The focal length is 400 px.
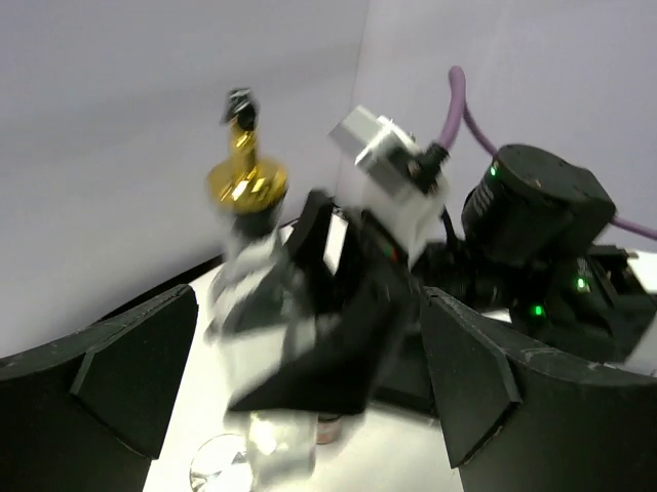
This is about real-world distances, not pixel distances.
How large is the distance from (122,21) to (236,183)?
0.445 metres

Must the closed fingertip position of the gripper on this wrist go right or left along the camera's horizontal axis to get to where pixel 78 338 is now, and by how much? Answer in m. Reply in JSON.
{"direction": "left", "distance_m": 0.051}

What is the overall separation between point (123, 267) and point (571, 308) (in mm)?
647

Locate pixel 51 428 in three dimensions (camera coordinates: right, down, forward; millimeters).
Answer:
(-48, 32, 70)

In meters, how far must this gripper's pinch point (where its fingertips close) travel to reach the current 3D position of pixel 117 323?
0.066

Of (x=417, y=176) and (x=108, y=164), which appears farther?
(x=108, y=164)

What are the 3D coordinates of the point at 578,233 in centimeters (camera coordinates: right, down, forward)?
(14.7, -0.9, 22.8)

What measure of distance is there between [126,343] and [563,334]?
251 millimetres

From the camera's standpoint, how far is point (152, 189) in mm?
633

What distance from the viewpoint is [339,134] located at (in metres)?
0.207

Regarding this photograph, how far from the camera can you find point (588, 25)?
0.571m

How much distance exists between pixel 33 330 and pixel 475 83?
0.826 meters

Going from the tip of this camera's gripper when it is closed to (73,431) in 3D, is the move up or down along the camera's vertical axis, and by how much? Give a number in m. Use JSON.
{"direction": "down", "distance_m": 0.018}

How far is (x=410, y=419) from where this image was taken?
0.609m

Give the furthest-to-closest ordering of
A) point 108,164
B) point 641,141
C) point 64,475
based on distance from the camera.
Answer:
1. point 641,141
2. point 108,164
3. point 64,475

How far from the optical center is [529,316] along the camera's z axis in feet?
0.870

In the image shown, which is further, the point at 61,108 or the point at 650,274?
the point at 61,108

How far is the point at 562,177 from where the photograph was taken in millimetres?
220

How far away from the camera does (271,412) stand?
21.9 centimetres

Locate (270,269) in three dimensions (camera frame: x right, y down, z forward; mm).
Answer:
(-27, 10, 215)

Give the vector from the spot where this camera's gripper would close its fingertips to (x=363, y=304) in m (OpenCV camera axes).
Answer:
(0.027, 0.010, 0.049)

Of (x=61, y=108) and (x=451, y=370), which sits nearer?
(x=451, y=370)

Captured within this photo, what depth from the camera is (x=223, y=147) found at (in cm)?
69.3

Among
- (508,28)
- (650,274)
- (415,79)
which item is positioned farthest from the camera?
(415,79)

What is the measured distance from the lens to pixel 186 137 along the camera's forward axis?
0.628 m

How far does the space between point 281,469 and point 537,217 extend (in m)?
0.229

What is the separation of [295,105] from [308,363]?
2.124 ft
